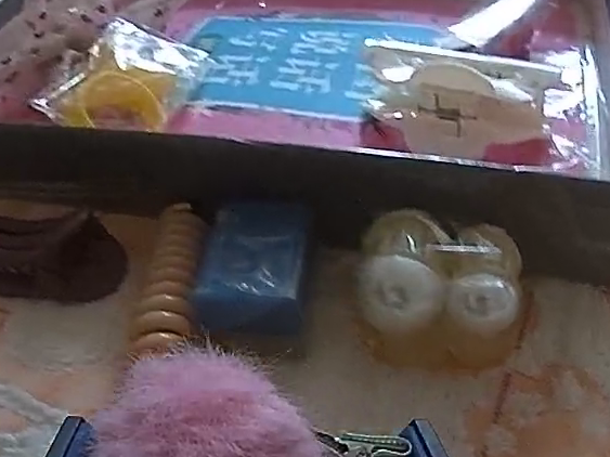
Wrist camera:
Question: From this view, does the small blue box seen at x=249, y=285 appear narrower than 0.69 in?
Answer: No

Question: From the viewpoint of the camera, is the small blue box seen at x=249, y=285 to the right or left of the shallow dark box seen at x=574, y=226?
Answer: left

